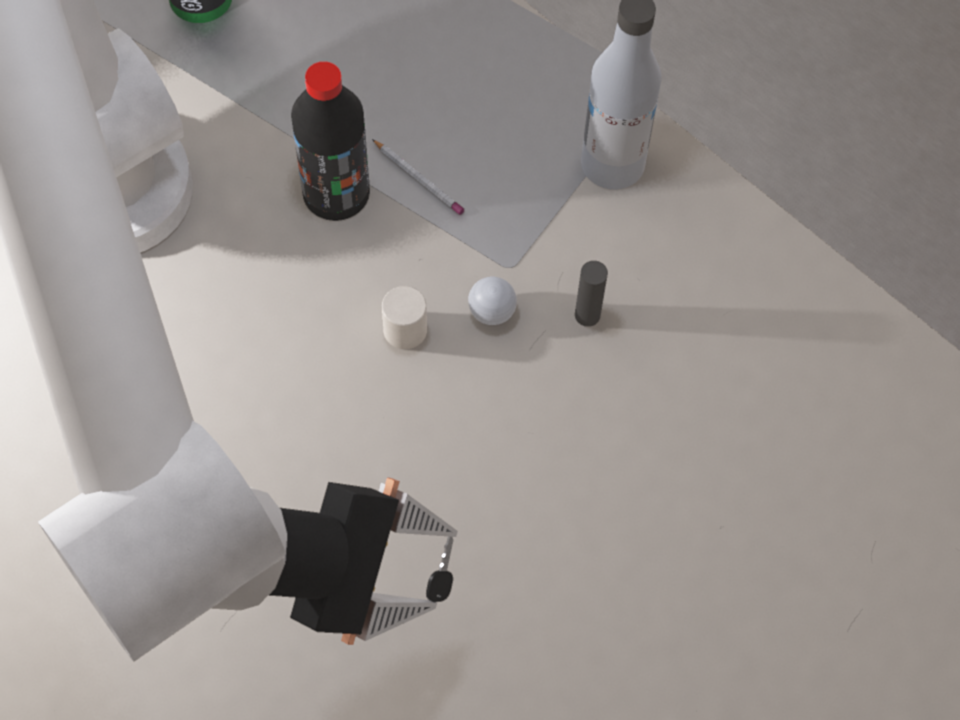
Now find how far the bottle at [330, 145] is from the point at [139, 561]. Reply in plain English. The distance of the point at [139, 561] from the bottle at [330, 145] is about 1.7 feet.
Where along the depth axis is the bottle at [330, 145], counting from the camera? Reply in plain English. Measured from the camera, the bottle at [330, 145] is 4.8 feet away.
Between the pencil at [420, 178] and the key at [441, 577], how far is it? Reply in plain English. The real-world distance between the key at [441, 577] and the pencil at [420, 178] is approximately 1.4 feet.
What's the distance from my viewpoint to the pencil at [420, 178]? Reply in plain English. From where the picture was taken, the pencil at [420, 178] is about 5.2 feet away.
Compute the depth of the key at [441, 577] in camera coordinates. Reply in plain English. The estimated depth of the key at [441, 577] from the camera is 4.3 feet.
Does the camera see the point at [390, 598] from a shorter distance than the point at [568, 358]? Yes.
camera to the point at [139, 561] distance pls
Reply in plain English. The z-distance from the camera to the point at [139, 561] is 3.5 feet.
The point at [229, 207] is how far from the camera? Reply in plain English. The camera is separated from the point at [229, 207] by 5.2 feet.
